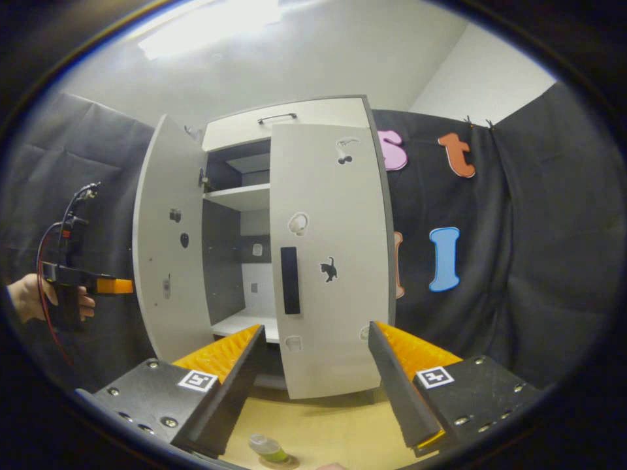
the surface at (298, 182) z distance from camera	45.6 cm
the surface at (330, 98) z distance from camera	52.7 cm
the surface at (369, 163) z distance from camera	46.1 cm
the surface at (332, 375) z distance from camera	42.3 cm
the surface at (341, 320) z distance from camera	43.7 cm
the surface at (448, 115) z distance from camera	118.4 cm
